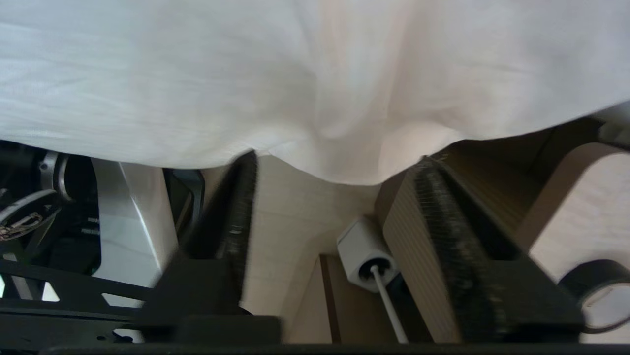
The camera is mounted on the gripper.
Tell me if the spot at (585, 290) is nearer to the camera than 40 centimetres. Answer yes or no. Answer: yes
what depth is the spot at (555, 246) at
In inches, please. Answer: 9.1 inches
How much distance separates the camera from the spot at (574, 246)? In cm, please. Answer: 23.3 centimetres
